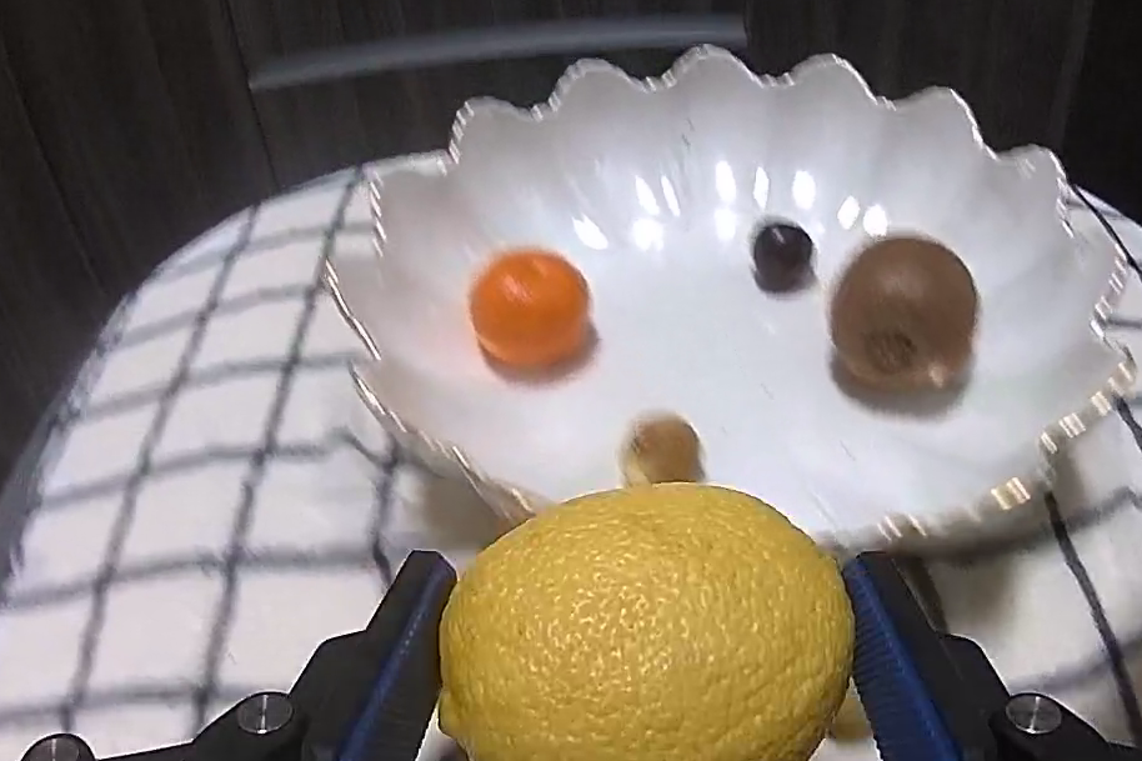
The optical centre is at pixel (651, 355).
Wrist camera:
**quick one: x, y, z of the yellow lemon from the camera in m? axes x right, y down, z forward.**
(0.000, 0.035, 0.086)

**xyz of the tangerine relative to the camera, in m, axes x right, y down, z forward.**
(-0.043, -0.022, 0.281)

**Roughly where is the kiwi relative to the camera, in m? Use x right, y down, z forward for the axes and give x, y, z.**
(0.090, -0.020, 0.255)

